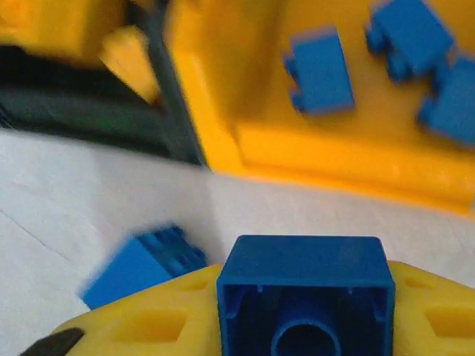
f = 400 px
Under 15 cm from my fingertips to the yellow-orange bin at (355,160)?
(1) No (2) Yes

2

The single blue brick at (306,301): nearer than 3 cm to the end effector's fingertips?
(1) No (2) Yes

2

